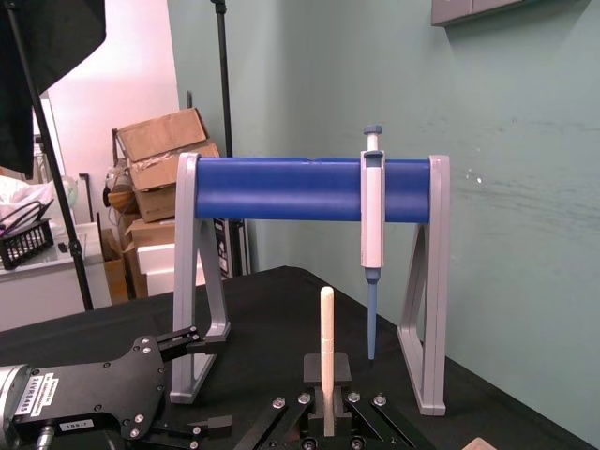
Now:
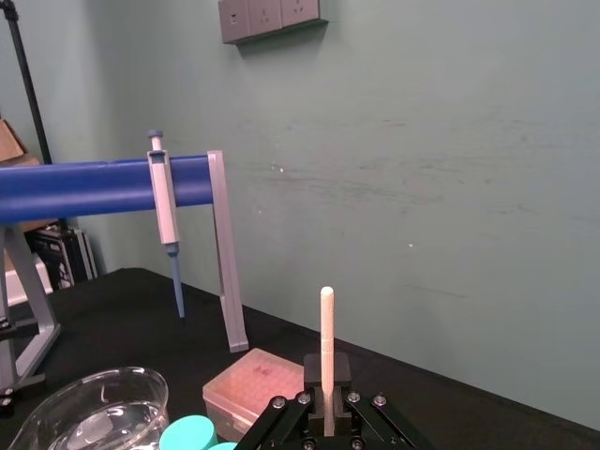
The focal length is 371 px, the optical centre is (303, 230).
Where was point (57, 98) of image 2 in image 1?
[239, 89]
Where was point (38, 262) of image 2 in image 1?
hidden
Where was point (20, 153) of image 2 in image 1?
[203, 138]
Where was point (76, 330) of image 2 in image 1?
[244, 332]
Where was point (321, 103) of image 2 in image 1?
[559, 99]
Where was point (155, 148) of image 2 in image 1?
[371, 148]
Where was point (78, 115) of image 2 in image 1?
[255, 105]
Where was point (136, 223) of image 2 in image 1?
hidden
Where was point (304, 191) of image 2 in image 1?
[508, 210]
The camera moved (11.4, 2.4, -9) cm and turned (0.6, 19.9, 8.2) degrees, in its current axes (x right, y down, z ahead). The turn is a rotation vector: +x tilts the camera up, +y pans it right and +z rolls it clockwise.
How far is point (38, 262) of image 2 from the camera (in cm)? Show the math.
Same point in image 1: hidden, so can't triangulate
Depth: about 153.1 cm
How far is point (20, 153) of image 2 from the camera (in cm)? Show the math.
Same point in image 1: (203, 138)
Lens distortion: small
Corrected for the turn = (203, 138) rotated by (-0.6, -19.9, -8.2) degrees = (29, 154)
Shift in x = 29 - 20 = 9 px, too small to triangulate
Depth: about 149.9 cm
